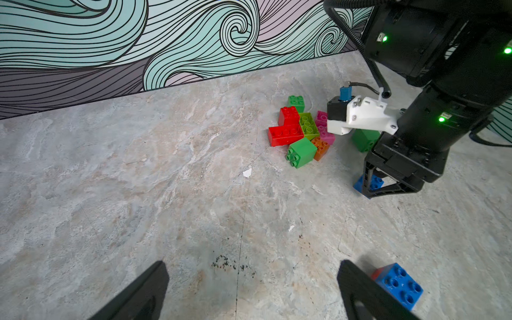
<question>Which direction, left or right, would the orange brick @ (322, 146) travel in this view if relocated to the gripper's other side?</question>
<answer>Left</answer>
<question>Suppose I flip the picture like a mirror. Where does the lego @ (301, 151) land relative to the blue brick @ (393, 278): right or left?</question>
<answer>Right</answer>
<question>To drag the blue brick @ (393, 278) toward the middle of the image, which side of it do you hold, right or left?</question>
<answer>Left</answer>
